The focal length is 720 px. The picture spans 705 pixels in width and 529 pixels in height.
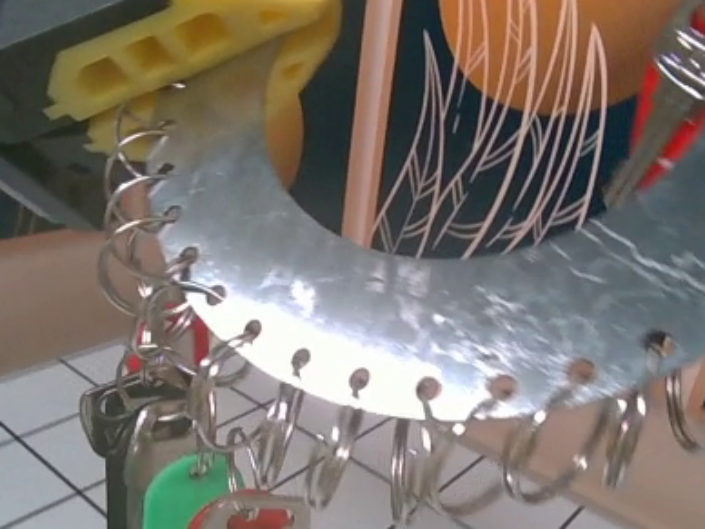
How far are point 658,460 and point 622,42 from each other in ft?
1.116

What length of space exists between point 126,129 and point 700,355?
12.4cm

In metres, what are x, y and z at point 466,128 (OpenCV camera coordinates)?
(0.103, -0.122, 0.662)

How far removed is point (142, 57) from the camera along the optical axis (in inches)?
5.94

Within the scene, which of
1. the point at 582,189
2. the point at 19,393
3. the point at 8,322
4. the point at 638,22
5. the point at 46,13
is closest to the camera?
the point at 46,13

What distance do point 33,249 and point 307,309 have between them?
74.3 cm

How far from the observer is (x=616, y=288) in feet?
0.347

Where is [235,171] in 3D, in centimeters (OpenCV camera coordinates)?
(-2.3, -1.8, 14.3)

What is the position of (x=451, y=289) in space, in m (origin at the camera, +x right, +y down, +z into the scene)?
(0.016, 0.004, 0.114)

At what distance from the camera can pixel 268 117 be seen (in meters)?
0.153

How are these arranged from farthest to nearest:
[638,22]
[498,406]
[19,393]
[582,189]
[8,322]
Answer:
[8,322] → [19,393] → [582,189] → [638,22] → [498,406]

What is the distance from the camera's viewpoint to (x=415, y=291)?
0.379 ft

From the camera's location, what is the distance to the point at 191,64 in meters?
0.153

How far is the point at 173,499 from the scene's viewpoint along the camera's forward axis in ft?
0.463

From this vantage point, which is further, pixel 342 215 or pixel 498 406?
pixel 342 215

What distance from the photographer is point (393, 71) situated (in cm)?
70.3

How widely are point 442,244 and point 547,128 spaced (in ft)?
0.493

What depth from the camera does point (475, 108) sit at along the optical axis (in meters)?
0.653

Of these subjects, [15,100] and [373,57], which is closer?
[15,100]

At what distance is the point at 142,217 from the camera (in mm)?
146

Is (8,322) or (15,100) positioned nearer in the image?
(15,100)

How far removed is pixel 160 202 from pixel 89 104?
0.029 meters
